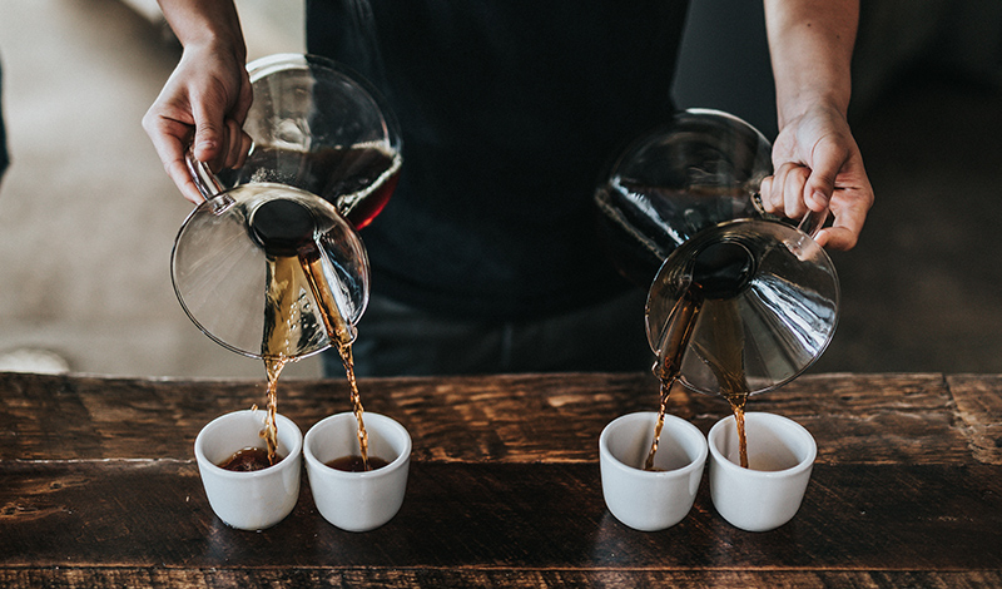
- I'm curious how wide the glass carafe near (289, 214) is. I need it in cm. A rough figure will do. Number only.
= 13
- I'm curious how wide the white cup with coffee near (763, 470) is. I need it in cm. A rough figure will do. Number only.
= 8
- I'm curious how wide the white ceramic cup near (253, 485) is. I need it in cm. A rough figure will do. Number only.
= 8
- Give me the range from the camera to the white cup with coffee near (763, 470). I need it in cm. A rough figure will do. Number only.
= 88
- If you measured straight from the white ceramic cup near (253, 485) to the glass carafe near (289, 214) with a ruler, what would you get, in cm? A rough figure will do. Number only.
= 18
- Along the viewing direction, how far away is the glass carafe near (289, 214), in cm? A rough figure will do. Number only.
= 82
